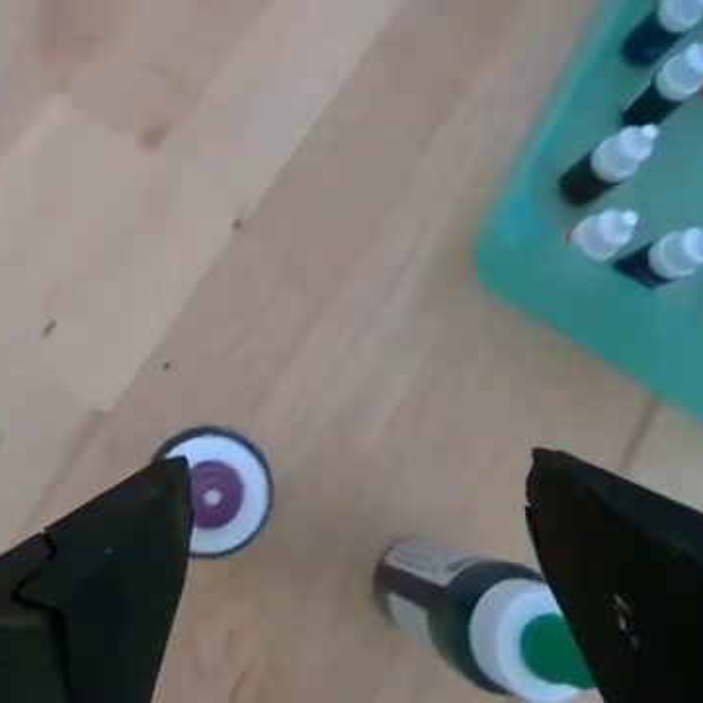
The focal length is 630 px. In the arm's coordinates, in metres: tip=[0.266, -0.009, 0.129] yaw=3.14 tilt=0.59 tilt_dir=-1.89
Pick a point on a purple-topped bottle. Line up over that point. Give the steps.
Purple-topped bottle: pixel (217, 487)
Where the gripper would land: (250, 481)
Offset right in the image ≈ -0.021 m
Offset up in the image ≈ -0.003 m
Image right, in the arm's axes = (cos(yaw), sin(yaw)) = (cos(3.14), sin(3.14)) = (-1.000, 0.002)
Image up, in the arm's axes = (-sin(yaw), cos(yaw)) = (-0.002, -1.000)
Move = offset right * image right + offset up * image up = -0.021 * (-1.000, 0.002) + (-0.003) * (-0.002, -1.000) = (0.021, 0.003) m
Goal = tip + move = (0.266, -0.009) + (0.021, 0.003) = (0.287, -0.006) m
Length of the move = sqrt(0.021^2 + 0.003^2) = 0.021 m
Lined up to begin with (within 0.02 m)? 0.021 >= 0.02, so no
